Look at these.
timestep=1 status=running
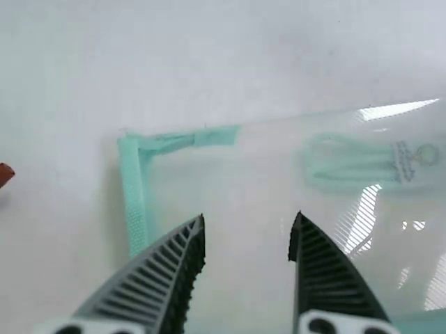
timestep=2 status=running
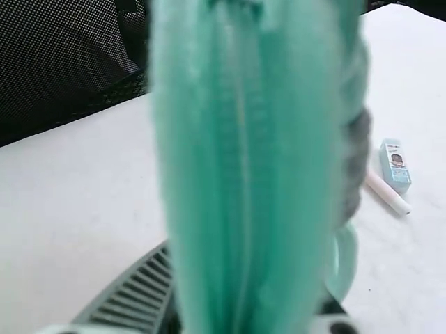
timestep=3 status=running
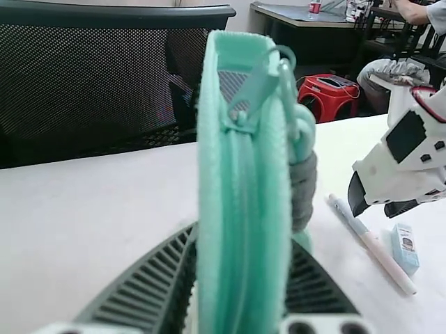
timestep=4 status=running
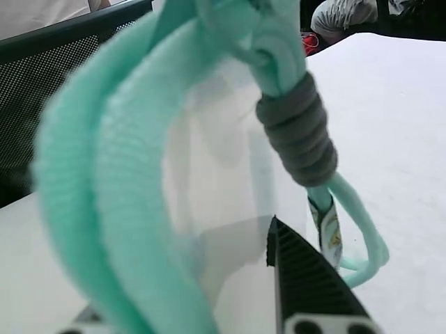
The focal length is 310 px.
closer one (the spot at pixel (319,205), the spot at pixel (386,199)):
spot at pixel (319,205)
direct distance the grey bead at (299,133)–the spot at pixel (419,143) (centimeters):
23
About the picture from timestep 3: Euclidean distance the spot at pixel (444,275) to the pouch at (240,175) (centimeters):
28
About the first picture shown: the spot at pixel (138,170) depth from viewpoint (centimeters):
18
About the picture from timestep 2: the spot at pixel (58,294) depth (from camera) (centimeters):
23
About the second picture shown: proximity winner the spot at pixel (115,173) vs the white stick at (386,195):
white stick at (386,195)
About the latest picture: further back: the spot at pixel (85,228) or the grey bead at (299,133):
grey bead at (299,133)
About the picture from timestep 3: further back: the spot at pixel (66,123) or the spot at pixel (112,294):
spot at pixel (66,123)
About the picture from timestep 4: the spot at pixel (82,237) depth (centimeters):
11
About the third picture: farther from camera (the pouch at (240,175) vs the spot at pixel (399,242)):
spot at pixel (399,242)
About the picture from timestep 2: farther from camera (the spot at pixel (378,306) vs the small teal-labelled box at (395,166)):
small teal-labelled box at (395,166)
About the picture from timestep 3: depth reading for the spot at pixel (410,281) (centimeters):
27
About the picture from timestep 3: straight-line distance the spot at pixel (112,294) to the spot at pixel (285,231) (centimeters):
5
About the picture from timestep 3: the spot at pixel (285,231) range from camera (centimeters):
9
